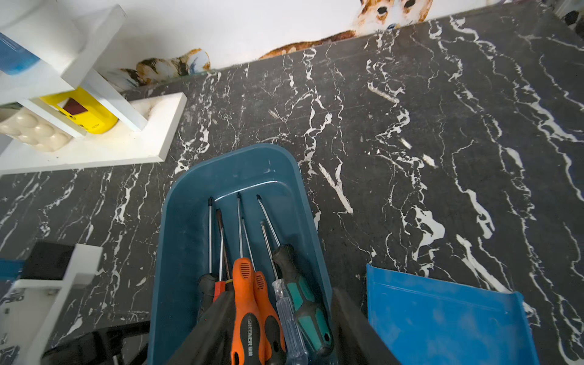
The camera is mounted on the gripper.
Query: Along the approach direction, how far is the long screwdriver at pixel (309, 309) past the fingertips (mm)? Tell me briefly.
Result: 61 mm forward.
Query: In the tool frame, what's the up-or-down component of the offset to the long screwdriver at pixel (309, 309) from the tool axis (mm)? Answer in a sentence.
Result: Offset is 95 mm down.
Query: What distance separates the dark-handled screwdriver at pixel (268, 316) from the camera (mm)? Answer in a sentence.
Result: It's 79 mm away.
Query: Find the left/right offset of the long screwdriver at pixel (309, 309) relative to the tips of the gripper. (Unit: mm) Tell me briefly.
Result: Close to 23 mm right.
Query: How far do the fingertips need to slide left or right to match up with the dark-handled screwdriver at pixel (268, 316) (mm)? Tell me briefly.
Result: Around 6 mm left.
